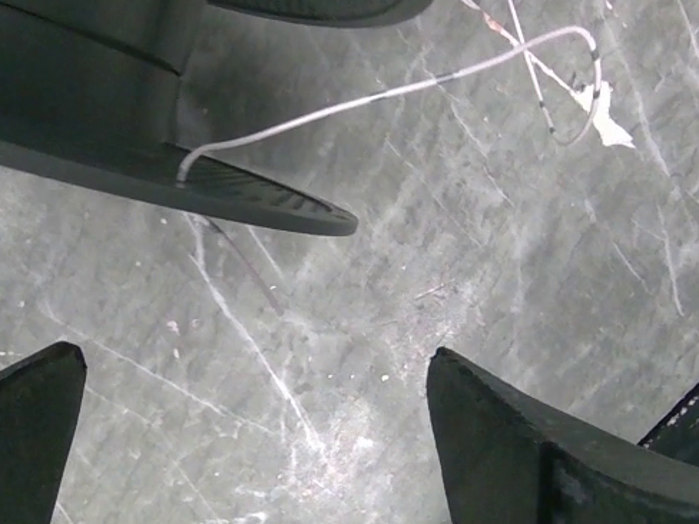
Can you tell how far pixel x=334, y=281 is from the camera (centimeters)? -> 29 centimeters
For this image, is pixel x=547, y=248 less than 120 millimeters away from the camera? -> no
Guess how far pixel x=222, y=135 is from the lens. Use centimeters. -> 27 centimeters
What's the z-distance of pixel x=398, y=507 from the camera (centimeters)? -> 31 centimeters
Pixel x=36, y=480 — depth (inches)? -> 4 inches
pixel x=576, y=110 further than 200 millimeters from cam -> yes
